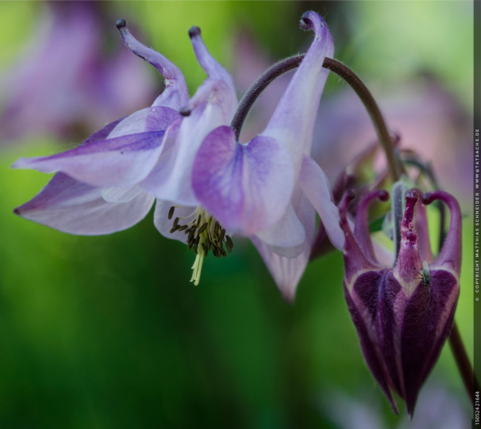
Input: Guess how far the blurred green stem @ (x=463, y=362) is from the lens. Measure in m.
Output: roughly 0.139 m
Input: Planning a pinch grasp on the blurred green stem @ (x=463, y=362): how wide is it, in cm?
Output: roughly 0.2 cm
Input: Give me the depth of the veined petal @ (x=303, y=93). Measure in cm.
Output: roughly 12.3 cm
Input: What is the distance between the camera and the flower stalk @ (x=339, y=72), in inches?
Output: roughly 5.0 in
